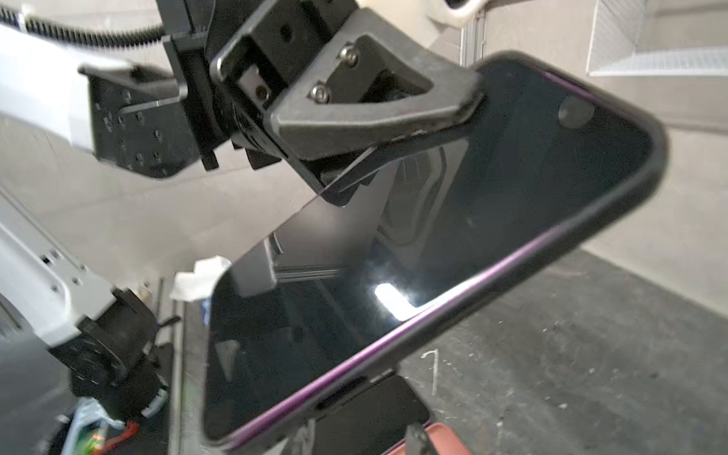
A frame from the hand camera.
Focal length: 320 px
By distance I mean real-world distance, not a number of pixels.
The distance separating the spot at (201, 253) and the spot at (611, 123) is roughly 737 mm.
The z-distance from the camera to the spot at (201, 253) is 690 mm.
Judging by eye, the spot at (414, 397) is 375 mm from the camera.
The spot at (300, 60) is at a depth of 149 mm.
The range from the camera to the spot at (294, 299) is 116 mm.
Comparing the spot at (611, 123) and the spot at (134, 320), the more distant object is the spot at (134, 320).
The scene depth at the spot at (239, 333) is 122 mm.
